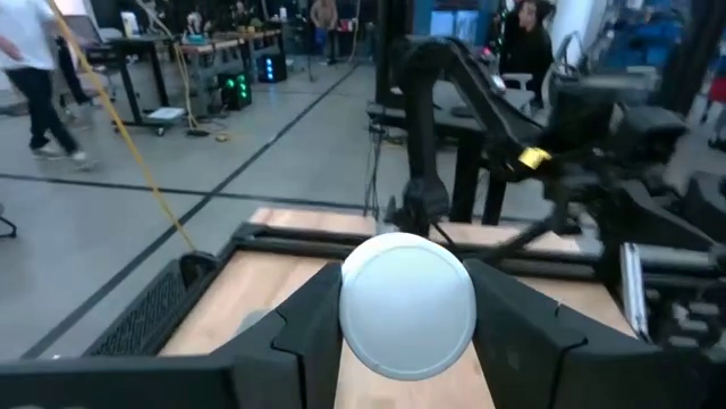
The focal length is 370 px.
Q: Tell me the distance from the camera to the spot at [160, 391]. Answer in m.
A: 0.04 metres
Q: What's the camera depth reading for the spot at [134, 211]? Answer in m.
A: 2.71 metres
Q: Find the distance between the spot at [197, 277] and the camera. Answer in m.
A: 0.68 metres
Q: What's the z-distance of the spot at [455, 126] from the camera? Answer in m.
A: 1.10 metres
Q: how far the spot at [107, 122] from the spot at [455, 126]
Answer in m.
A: 5.01 metres
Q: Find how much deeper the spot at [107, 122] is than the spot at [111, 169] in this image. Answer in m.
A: 1.23 metres
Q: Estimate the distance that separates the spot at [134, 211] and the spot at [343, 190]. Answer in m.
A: 1.58 metres
